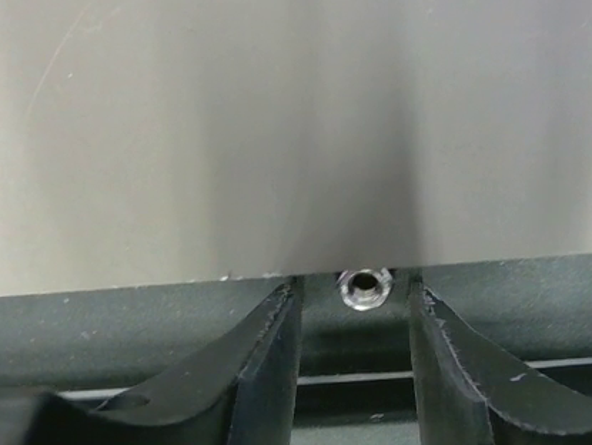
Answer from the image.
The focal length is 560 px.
Estimate depth: the spot at pixel <478, 180>. No need to be exact. Tell me briefly.
Roughly 120 millimeters.
the depth at the spot at pixel <253, 431>? No need to be exact. Tell me briefly.
85 millimeters from the camera.
Measure the straight-line distance from the spot at pixel <478, 180> to the spot at pixel <584, 194>. No need to be exact. Tell me briefly.
It comes to 24 millimeters.
Can you tell how far the spot at pixel <107, 270> is from the camera? No need to be exact. Tell me briefly.
The camera is 137 millimeters from the spot at pixel <107, 270>.
Which is further off, the spot at pixel <441, 200> or the spot at pixel <126, 314>? Tell me briefly.
Looks like the spot at pixel <126, 314>.
I'm checking: the spot at pixel <584, 194> further than 52 millimeters from the camera?
Yes.
